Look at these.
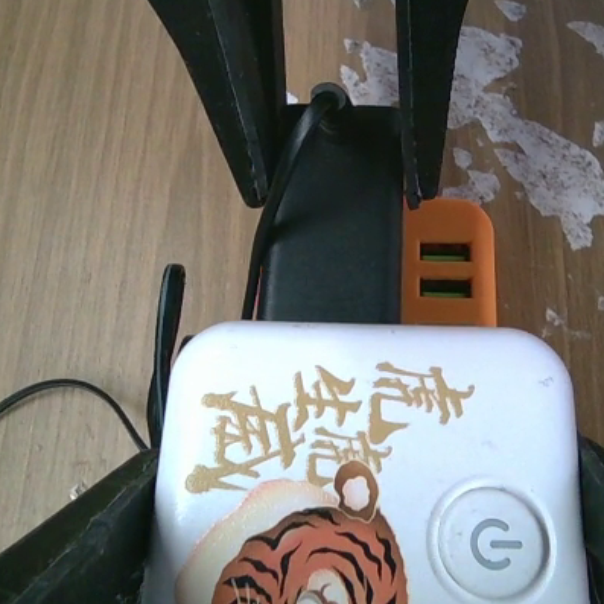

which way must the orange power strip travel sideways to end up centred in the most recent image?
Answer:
Left.
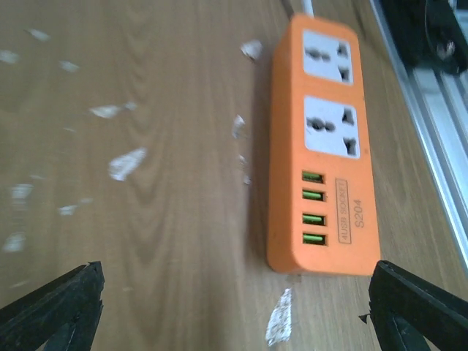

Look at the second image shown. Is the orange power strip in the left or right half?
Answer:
Right.
